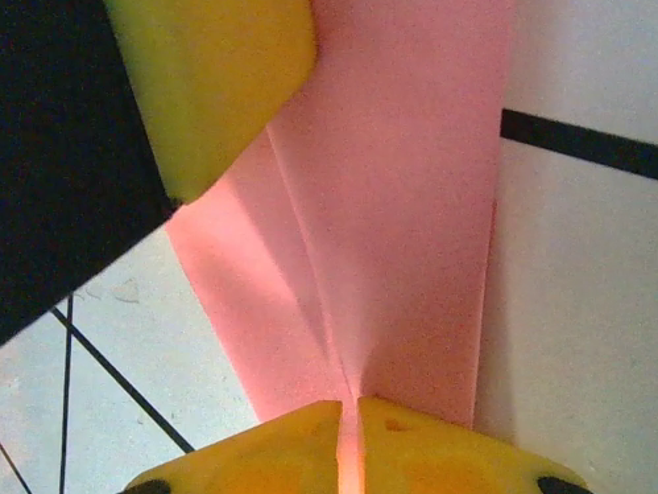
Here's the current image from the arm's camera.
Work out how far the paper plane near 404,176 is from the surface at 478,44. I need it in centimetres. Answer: Approx. 2 cm
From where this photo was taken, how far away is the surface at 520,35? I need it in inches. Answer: Approx. 3 in
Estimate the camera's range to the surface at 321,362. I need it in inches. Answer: Approx. 4 in
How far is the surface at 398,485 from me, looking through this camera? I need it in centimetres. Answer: Approx. 6 cm
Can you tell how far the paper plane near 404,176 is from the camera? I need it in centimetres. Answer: Approx. 8 cm
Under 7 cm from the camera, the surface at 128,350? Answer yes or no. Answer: No
